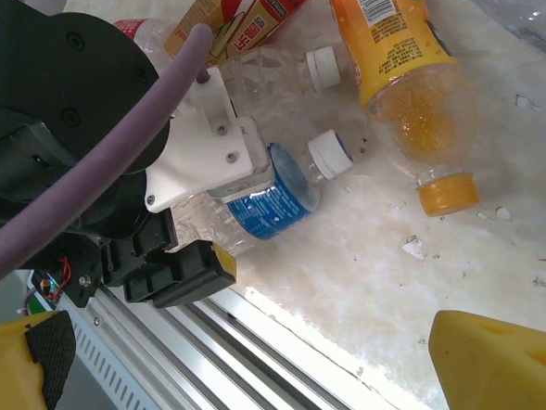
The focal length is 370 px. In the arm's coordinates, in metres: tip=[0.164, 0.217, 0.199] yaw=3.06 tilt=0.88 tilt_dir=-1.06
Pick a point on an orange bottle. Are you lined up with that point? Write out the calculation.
Orange bottle: pixel (417, 99)
Going straight down, the gripper lands at: (405, 299)
Gap right in the image: about 0.030 m
Gap up in the image: about 0.115 m
Image right, in the arm's axes = (cos(yaw), sin(yaw)) = (cos(3.06), sin(3.06)) = (-0.997, 0.082)
Image up, in the arm's axes = (-sin(yaw), cos(yaw)) = (-0.082, -0.997)
Move = gap right * image right + gap up * image up = 0.030 * (-0.997, 0.082) + 0.115 * (-0.082, -0.997) = (-0.039, -0.112) m
New position = tip + move = (0.164, 0.217) + (-0.039, -0.112) = (0.125, 0.105) m
Distance to move = sqrt((-0.039)^2 + (-0.112)^2) = 0.119 m
Lined up (within 0.02 m)? 0.119 >= 0.02, so no
